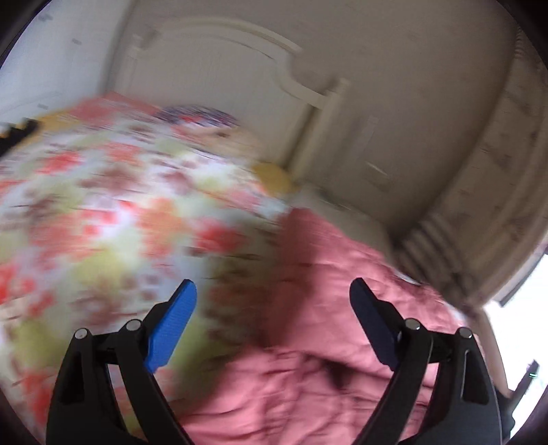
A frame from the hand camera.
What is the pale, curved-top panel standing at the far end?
A headboard
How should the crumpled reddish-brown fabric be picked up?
Pinch a raised fold and lift gently
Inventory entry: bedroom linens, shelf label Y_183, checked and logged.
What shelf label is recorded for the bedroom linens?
Y_183
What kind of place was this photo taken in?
It looks like a bedroom, with the camera looking across a bed.
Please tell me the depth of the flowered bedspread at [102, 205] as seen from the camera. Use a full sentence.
The camera is separated from the flowered bedspread at [102, 205] by 18.5cm.
